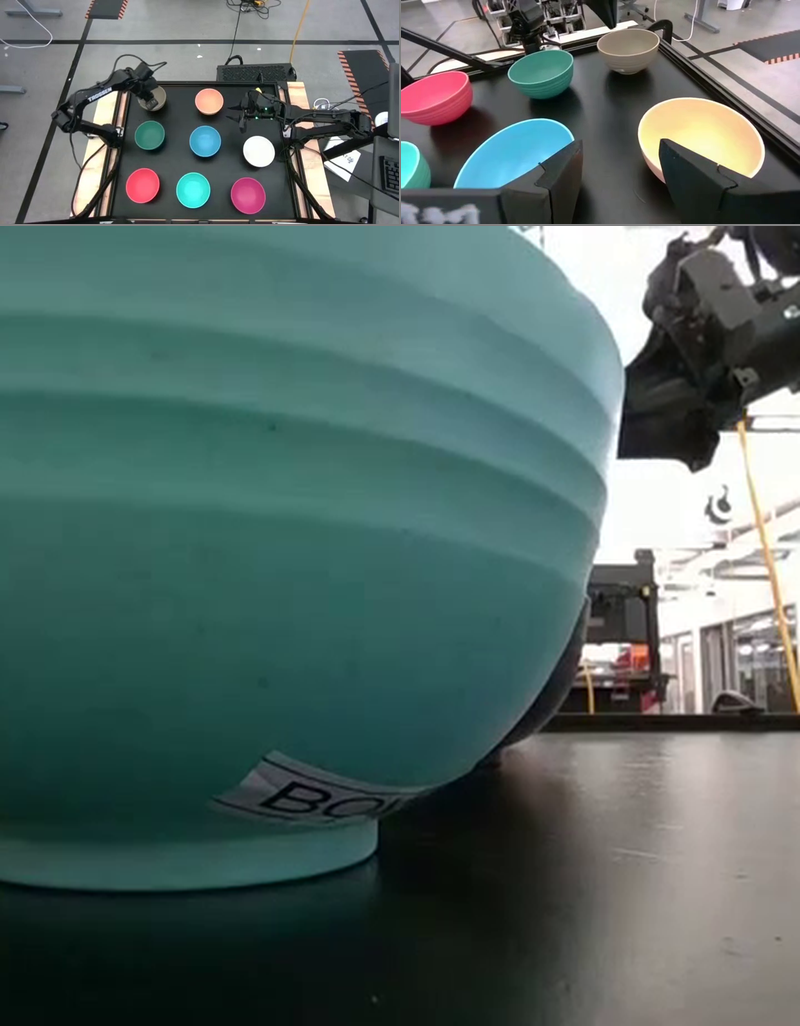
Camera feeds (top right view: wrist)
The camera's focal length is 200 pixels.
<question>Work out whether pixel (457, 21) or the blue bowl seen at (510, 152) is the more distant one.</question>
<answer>pixel (457, 21)</answer>
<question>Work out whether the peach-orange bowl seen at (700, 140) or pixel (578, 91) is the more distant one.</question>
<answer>pixel (578, 91)</answer>
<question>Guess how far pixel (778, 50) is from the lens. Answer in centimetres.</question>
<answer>221.7</answer>
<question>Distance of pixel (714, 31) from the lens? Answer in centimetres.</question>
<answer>272.3</answer>
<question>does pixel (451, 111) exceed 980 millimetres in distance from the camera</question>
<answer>No.</answer>
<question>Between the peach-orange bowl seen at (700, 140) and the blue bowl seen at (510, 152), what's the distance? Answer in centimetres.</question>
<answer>29.8</answer>
